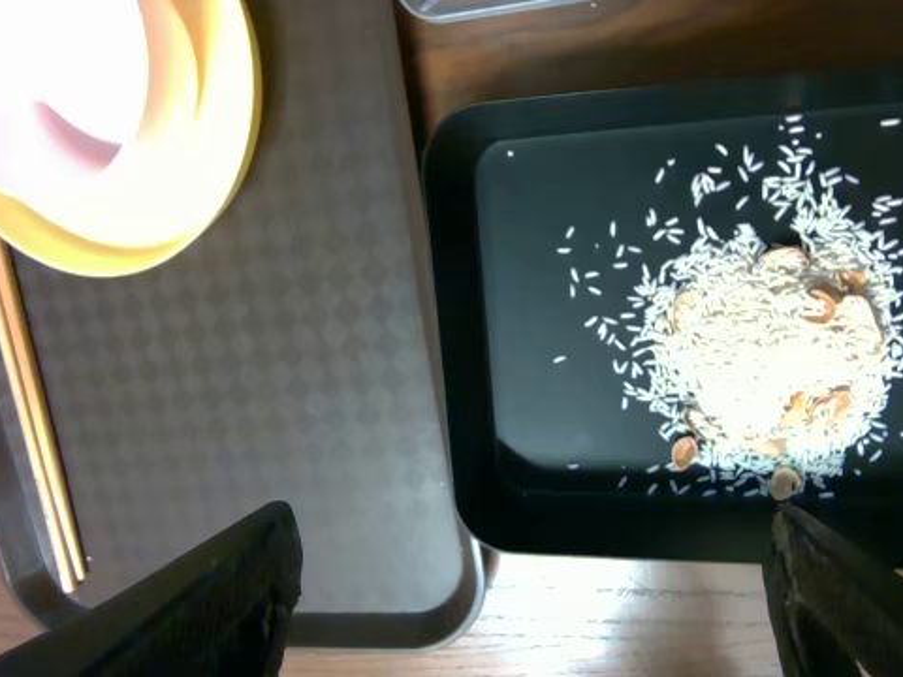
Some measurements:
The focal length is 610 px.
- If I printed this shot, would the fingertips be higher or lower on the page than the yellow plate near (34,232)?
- In the shot, the fingertips appear lower than the yellow plate near (34,232).
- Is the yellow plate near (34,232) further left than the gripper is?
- Yes.
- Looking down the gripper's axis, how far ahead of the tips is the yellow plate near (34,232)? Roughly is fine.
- Close to 0.23 m.
